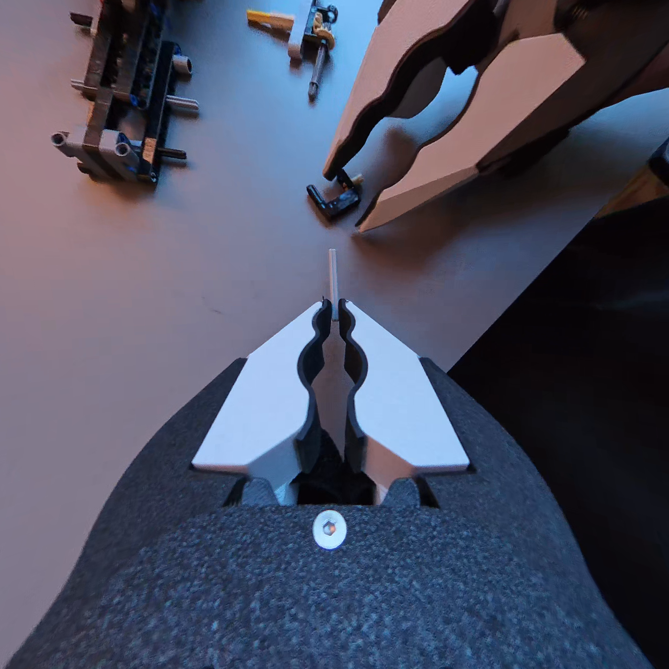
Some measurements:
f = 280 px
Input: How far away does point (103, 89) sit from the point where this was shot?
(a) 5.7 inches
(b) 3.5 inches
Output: (a) 5.7 inches
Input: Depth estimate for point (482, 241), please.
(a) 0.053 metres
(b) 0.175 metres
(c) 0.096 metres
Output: (b) 0.175 metres
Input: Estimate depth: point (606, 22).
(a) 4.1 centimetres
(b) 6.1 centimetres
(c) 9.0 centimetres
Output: (c) 9.0 centimetres
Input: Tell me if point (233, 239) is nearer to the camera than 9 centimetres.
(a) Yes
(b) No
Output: (b) No
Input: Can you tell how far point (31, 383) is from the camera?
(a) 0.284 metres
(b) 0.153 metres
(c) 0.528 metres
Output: (b) 0.153 metres
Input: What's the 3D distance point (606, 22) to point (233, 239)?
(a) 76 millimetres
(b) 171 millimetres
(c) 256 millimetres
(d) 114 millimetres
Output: (b) 171 millimetres
